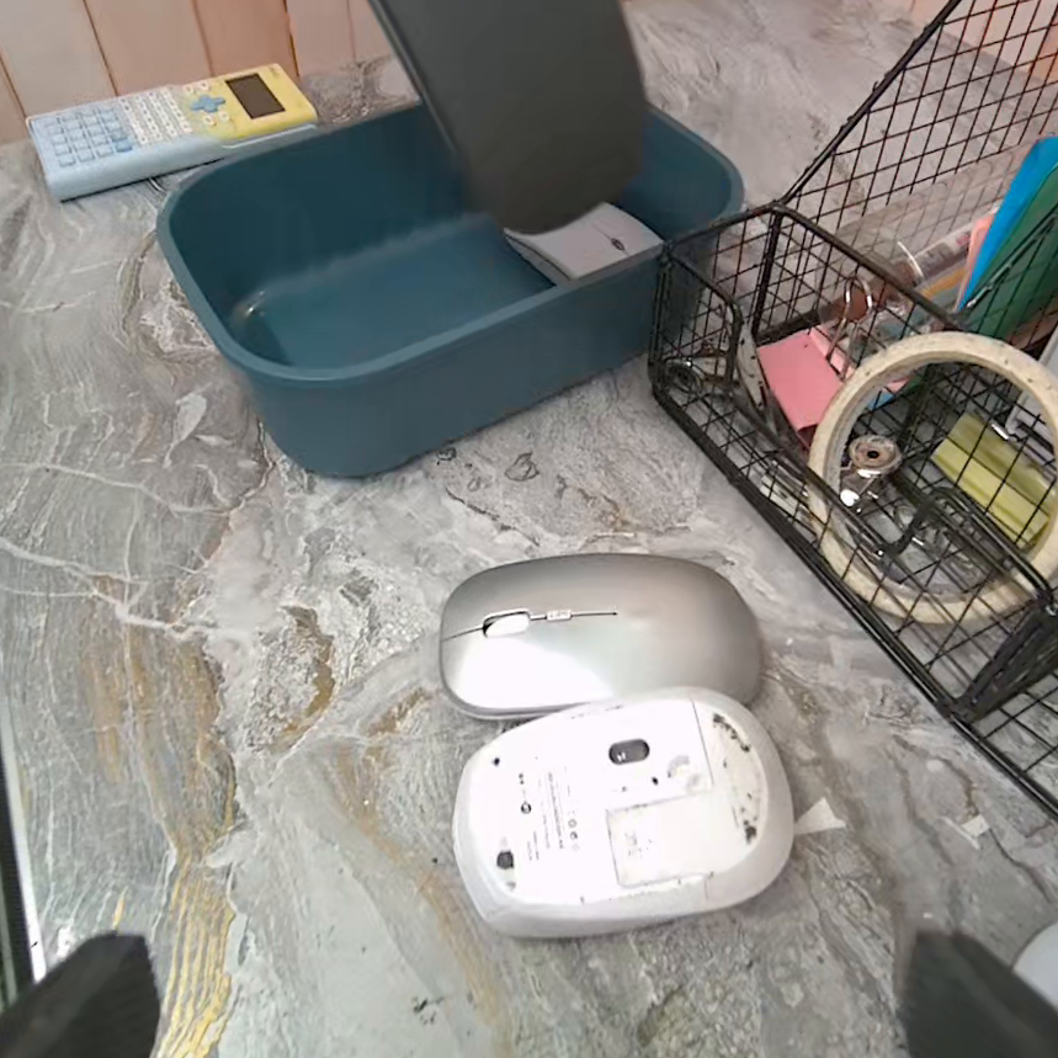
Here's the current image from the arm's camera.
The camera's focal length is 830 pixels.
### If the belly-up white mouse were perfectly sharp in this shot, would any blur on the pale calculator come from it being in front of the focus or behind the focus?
Behind the focus

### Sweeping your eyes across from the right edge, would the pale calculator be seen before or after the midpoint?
After

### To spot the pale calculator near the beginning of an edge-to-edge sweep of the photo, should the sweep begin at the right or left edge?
Left

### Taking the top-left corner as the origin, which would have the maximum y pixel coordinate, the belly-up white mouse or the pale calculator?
The belly-up white mouse

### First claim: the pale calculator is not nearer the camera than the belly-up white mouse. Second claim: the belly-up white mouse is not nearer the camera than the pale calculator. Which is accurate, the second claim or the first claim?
The first claim

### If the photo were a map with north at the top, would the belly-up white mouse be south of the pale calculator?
Yes

